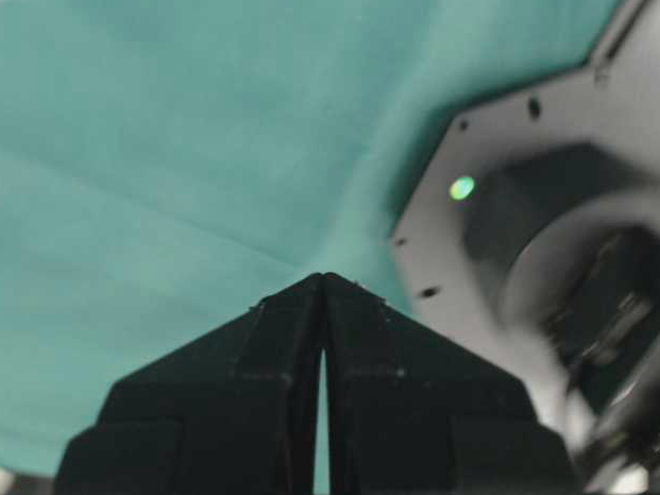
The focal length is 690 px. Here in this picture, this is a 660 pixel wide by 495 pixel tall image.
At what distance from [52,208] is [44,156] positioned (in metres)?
0.027

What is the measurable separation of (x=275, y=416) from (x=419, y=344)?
0.027 m

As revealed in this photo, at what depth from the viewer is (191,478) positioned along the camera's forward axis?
0.078 meters

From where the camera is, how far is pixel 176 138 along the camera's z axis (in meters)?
0.301

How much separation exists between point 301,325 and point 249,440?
0.037 metres

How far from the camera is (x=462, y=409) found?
0.081m

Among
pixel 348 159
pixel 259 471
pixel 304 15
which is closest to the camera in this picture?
pixel 259 471

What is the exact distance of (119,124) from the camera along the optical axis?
0.296 metres

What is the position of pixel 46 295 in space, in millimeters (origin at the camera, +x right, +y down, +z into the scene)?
(-144, 25, 349)

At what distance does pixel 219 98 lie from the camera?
291 millimetres

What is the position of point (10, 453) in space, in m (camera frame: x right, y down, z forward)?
(-0.196, 0.126, 0.419)

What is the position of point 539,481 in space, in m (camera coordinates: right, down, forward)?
(0.024, 0.027, 0.078)

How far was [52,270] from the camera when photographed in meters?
0.339

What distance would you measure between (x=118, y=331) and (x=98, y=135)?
11.6 cm

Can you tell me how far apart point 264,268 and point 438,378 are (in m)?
0.256

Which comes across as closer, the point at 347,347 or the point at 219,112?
the point at 347,347

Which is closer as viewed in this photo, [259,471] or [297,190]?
[259,471]

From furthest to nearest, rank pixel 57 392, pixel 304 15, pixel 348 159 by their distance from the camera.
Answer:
pixel 57 392, pixel 348 159, pixel 304 15

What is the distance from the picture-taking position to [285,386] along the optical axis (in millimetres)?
90

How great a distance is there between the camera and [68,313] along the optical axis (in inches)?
14.08

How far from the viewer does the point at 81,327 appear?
364 mm

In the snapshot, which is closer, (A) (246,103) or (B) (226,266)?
(A) (246,103)
